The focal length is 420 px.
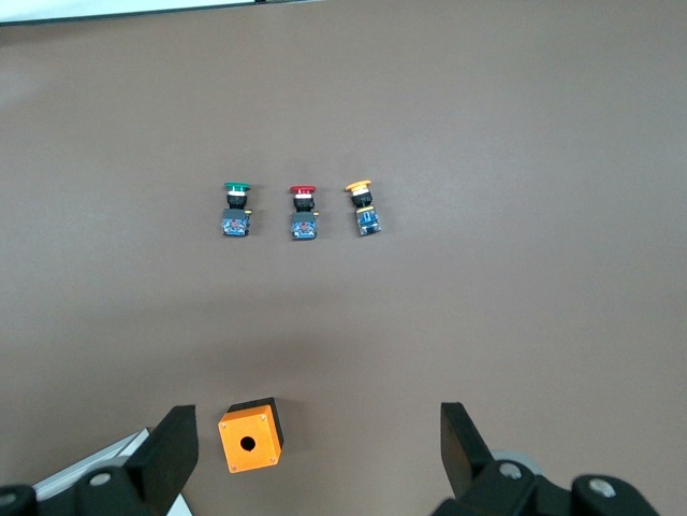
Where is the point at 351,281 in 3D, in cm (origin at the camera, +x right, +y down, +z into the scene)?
(0.9, 3.3, 64.7)

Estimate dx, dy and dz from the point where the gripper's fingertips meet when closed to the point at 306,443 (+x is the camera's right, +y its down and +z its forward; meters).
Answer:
(-0.053, 0.234, 0.498)

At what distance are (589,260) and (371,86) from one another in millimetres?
430

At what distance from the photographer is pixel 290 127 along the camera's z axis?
63.3 cm

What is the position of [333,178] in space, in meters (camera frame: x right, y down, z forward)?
(-0.020, -0.124, 0.638)

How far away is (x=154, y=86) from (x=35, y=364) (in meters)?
0.479

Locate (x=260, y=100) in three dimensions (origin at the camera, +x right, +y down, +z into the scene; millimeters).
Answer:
(-131, -242, 631)

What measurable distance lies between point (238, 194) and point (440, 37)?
0.384 metres

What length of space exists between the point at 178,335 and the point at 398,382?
0.355m

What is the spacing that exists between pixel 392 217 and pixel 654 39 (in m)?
0.474

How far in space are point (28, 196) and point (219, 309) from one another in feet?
1.137

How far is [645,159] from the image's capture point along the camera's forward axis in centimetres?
63.0

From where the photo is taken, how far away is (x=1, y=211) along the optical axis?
64.4 cm

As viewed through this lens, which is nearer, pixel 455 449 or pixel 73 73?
pixel 455 449

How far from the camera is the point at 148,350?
0.655 metres

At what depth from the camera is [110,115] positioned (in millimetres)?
635

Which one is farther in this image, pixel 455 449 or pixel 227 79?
pixel 227 79

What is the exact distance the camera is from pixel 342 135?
634 millimetres

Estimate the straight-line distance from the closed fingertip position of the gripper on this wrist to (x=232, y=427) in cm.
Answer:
49.5

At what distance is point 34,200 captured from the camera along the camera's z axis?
64.3 cm

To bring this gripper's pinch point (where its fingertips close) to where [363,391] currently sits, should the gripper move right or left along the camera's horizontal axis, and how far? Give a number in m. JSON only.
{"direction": "right", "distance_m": 0.038}

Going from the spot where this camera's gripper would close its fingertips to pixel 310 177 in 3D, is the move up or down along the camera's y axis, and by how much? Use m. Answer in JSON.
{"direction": "up", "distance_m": 0.185}

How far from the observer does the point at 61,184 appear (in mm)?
641

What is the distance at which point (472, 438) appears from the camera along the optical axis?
0.122 m

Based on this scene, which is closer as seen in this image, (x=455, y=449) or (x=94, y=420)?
(x=455, y=449)
